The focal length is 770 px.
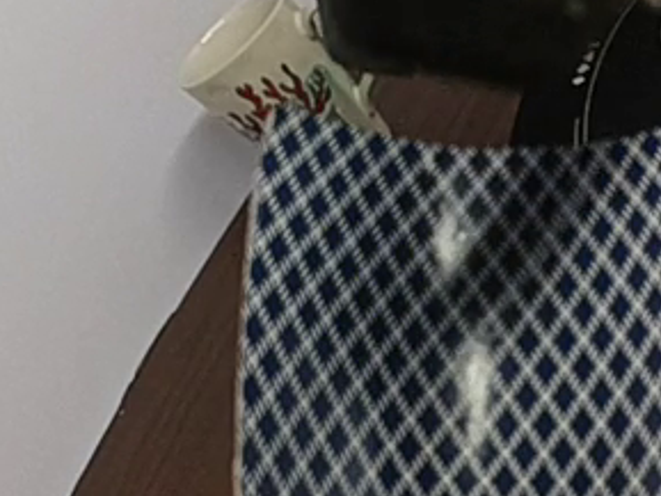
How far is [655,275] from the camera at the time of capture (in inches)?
2.69

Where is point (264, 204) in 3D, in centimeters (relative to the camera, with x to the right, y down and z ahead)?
(-0.7, -0.4, 8.0)

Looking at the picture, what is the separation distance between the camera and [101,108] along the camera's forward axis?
58.1cm

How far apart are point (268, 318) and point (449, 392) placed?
19 mm

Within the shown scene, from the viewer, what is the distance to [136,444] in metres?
0.55

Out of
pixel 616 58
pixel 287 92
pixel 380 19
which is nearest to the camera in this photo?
pixel 380 19

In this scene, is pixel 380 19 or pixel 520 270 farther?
pixel 520 270

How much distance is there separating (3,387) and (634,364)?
56.7 centimetres

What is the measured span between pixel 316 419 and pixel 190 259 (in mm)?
575

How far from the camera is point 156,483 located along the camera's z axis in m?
0.50

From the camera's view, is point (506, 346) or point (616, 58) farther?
point (616, 58)

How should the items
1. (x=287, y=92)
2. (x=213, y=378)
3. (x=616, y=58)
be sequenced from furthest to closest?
1. (x=213, y=378)
2. (x=287, y=92)
3. (x=616, y=58)

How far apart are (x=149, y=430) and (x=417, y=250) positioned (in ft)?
1.66

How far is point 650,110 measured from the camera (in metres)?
0.39

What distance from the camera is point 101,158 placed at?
0.58 m

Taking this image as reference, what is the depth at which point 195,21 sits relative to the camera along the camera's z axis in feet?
2.03

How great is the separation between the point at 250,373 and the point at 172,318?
0.56 m

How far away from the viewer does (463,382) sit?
7.2 cm

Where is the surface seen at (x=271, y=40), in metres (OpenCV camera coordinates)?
(-0.039, -0.127, 0.464)

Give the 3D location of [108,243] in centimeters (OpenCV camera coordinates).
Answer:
(-17.6, -0.4, 59.4)

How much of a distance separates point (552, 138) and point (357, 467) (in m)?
0.40

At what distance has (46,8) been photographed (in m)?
0.55

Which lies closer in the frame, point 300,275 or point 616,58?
point 300,275
